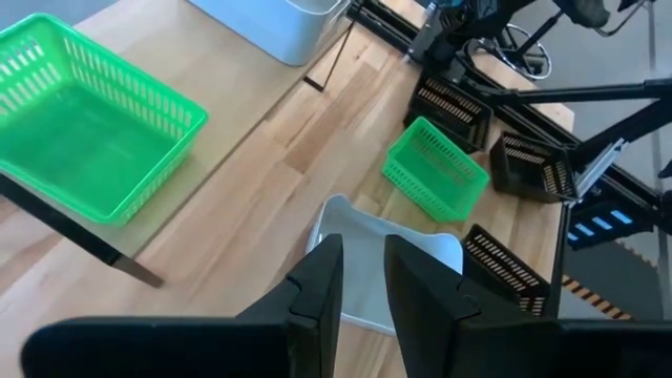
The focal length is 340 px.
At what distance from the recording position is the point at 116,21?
34.5 centimetres

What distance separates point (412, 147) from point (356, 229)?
0.205 metres

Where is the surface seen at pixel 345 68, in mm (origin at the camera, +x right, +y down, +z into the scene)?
(14, -233, 640)

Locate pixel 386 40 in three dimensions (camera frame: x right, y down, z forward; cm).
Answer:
(10.2, -32.0, 71.3)

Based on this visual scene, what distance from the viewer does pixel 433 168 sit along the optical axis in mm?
604

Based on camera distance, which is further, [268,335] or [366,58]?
[366,58]

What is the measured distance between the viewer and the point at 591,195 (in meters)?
0.776

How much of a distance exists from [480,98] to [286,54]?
1.594ft

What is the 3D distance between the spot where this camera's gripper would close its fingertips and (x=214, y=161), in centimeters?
25.1

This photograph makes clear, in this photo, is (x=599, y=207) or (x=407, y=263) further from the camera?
(x=599, y=207)

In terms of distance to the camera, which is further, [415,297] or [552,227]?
[552,227]

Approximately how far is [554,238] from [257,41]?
2.033ft

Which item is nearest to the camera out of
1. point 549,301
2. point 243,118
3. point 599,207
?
point 243,118

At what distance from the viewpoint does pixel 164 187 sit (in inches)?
11.59

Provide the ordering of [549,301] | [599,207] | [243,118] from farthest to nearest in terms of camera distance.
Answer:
[599,207] > [549,301] > [243,118]

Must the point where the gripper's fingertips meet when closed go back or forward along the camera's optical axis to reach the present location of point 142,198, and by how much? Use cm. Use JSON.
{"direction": "forward", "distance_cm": 15.9}

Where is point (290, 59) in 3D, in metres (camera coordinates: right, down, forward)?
(-0.055, -0.153, 0.389)

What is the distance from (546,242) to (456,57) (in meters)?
0.404

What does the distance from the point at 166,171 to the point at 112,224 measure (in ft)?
0.192

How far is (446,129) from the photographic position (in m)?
0.585

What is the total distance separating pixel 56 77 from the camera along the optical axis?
305 mm

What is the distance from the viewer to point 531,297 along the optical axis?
53.0 centimetres

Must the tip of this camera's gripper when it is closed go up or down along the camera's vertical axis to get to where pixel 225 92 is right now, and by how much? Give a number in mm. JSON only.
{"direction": "up", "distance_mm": 123}

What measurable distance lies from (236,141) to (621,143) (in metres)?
0.720

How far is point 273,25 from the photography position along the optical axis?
0.359m

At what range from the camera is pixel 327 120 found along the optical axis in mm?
574

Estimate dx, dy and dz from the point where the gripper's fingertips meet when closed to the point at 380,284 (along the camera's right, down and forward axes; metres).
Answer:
(0.050, 0.111, 0.373)
